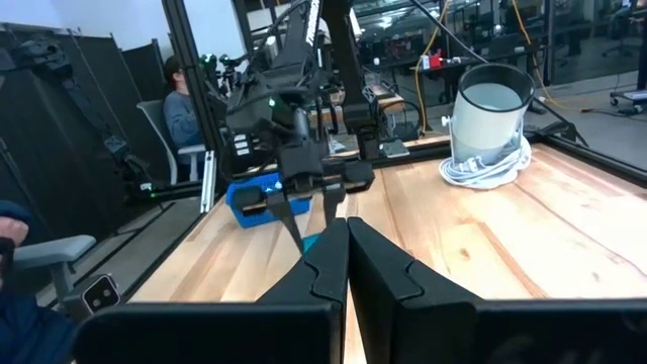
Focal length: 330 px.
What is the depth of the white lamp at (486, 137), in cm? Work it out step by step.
Physical size ≈ 20.9 cm
Edge pixels: (483, 188), (491, 63)
Size in the image = √((491 - 483)² + (188 - 63)²) = 125 px
Depth = focal length · physical size / size in the image = 330 · 20.9 / 125 = 55.2 cm
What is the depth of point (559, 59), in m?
4.398
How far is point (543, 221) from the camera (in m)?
0.435
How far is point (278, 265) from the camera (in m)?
0.457
